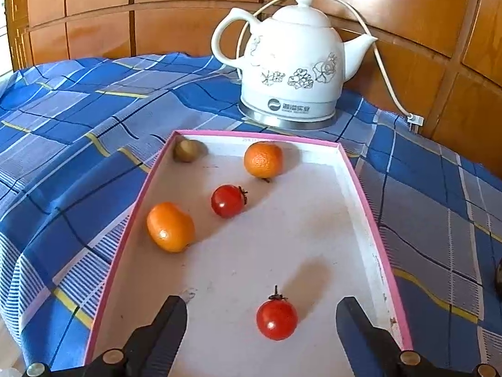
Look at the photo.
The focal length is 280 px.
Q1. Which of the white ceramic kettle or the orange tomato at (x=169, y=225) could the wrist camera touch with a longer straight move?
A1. the white ceramic kettle

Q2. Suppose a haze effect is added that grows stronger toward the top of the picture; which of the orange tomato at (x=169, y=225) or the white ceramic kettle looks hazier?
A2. the white ceramic kettle

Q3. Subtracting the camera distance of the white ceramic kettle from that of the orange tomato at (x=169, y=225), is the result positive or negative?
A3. negative

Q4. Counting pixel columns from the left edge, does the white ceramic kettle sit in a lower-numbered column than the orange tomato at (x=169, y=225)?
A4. no

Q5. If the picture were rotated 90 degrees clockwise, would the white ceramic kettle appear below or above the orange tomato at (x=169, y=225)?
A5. below

